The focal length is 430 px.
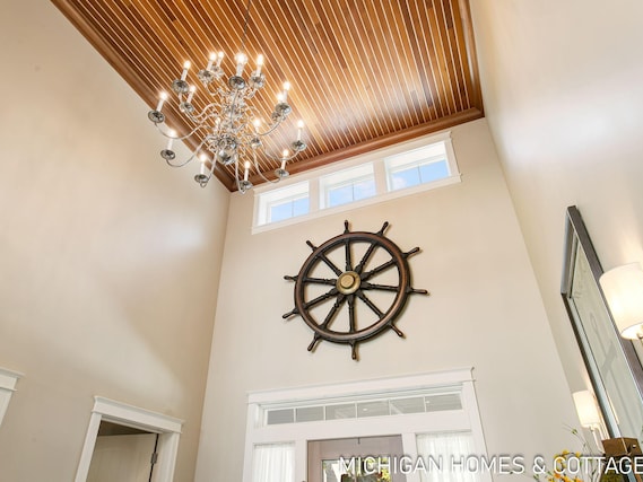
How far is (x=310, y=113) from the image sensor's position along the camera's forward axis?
474 centimetres

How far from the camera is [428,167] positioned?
4945mm

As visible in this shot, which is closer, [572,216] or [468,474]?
[572,216]

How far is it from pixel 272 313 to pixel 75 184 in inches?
90.1

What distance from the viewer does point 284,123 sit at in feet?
15.9

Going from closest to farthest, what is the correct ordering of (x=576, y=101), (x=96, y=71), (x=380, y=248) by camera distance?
(x=576, y=101), (x=96, y=71), (x=380, y=248)

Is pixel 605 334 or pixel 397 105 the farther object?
pixel 397 105

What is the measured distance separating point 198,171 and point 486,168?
3.21 metres

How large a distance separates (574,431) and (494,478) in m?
1.59

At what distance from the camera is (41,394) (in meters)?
2.84

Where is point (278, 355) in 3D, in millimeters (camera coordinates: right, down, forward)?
(-441, 1162, 4406)

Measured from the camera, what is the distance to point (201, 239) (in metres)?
4.96

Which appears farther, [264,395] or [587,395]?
[264,395]

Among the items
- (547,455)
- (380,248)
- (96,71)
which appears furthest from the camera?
(380,248)

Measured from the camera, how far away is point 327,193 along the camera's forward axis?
5306 mm

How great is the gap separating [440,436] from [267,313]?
82.4 inches

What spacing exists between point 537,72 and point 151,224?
346 centimetres

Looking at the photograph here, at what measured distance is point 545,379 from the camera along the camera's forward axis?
3437mm

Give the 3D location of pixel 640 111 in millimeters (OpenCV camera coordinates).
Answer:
(806, -329, 1126)

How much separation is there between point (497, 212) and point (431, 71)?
153 cm

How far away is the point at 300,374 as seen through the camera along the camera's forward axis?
422 centimetres

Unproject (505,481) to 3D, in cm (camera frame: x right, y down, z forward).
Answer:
(136, 178, 325)

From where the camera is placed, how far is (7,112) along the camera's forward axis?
296 centimetres
